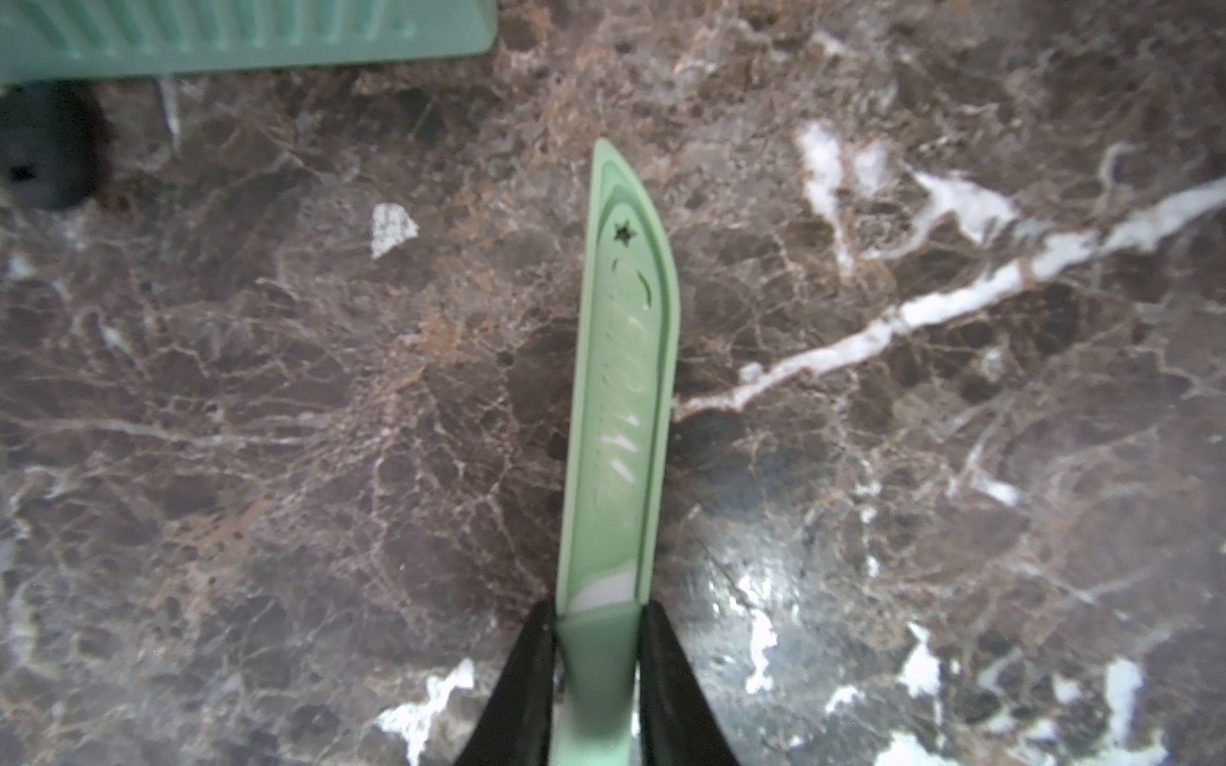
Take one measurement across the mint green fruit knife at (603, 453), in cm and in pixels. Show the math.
Physical size ≈ 1.9 cm
Edges: (569, 451), (664, 459)
Size in the image = √((664 - 569)² + (459 - 451)²) = 95 px
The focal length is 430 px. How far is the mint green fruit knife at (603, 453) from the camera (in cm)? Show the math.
Distance = focal length · physical size / size in the image = 430 · 1.9 / 95 = 8.6 cm
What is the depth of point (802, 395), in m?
0.086
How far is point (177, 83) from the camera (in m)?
0.078
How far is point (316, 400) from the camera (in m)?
0.087
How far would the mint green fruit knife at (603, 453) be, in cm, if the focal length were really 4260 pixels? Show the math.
Distance = focal length · physical size / size in the image = 4260 · 1.9 / 95 = 85.2 cm
